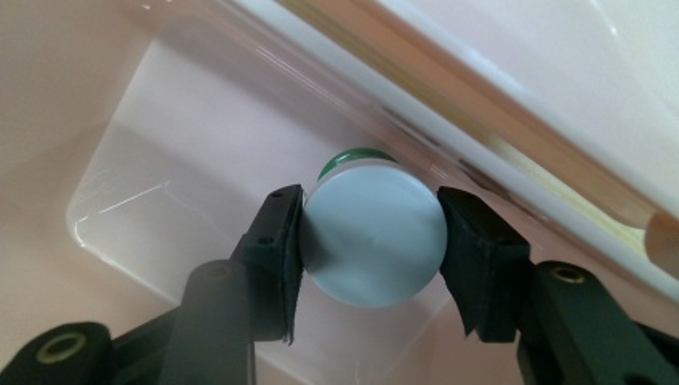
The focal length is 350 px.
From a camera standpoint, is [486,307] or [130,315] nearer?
[486,307]

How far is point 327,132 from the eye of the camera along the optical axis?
178 millimetres

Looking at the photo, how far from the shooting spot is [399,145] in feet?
0.58

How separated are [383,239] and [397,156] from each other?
9.6 cm

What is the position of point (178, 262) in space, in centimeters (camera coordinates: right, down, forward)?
(-9.1, 4.0, 19.8)

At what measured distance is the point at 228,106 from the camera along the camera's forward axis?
17.8 centimetres

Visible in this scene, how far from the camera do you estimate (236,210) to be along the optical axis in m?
0.19

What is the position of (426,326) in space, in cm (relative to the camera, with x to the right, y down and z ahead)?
(5.0, 7.7, 19.9)

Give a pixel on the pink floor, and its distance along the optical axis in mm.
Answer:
(136, 210), 192 mm

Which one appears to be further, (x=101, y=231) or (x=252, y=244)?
(x=101, y=231)

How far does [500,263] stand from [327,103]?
125 millimetres

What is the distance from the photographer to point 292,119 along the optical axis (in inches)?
6.99

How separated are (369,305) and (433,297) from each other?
0.12m

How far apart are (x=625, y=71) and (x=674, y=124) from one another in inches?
1.28

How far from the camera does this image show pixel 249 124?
0.588 ft

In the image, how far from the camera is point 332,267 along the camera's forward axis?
3.57 inches

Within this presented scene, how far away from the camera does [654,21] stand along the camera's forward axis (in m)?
0.16
